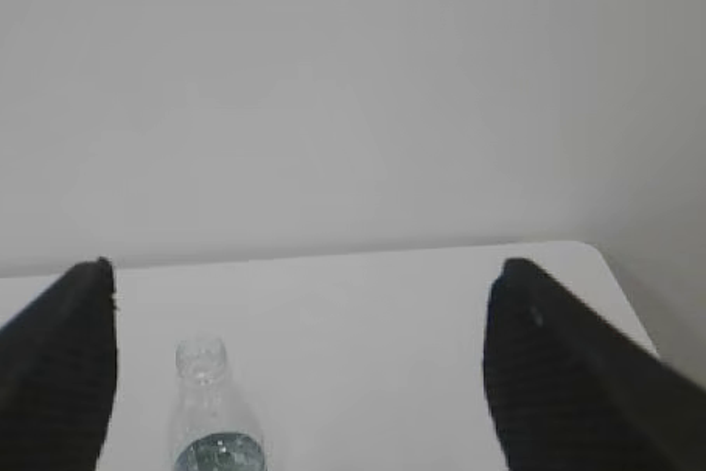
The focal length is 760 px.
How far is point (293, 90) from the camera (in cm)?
70.3
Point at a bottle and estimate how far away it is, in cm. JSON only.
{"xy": [216, 440], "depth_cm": 46.3}
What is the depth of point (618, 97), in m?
0.70
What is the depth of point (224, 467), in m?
0.47
